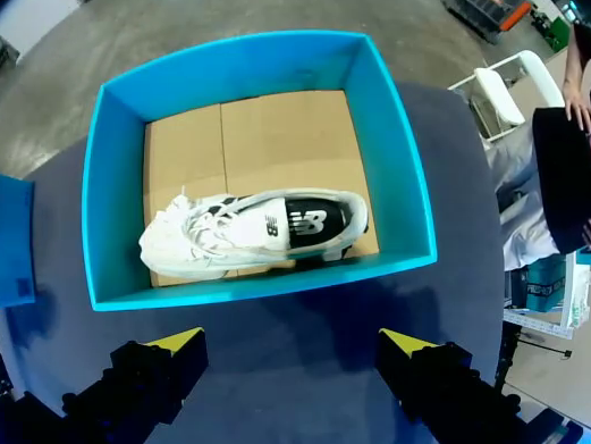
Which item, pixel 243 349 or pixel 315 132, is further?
pixel 315 132

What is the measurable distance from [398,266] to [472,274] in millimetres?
287

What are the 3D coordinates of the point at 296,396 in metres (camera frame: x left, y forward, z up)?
(-0.003, 0.310, -0.279)

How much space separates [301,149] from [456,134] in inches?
13.01

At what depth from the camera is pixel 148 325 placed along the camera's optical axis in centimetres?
30.9

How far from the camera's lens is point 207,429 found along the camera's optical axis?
0.289 meters

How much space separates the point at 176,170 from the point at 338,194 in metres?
0.255

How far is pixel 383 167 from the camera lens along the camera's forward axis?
29.1 centimetres

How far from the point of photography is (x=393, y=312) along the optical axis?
336 mm

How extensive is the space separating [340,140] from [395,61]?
1548 millimetres

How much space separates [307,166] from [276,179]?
0.052 m

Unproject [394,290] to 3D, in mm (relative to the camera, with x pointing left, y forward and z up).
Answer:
(-155, 341, -104)

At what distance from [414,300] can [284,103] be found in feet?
1.263

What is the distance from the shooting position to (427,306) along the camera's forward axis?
13.41 inches

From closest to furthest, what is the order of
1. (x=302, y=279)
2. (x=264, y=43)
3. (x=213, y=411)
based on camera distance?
(x=302, y=279) < (x=264, y=43) < (x=213, y=411)

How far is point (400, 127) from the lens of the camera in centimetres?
23.2

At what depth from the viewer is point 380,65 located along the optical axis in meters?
0.235

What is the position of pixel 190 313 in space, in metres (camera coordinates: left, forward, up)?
(0.161, 0.317, -0.136)

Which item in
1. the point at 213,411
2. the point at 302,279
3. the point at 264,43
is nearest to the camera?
the point at 302,279

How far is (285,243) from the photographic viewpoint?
232mm

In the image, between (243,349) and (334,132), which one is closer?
(243,349)

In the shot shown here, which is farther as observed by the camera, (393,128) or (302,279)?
(393,128)

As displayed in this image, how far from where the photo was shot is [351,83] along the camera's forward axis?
332mm
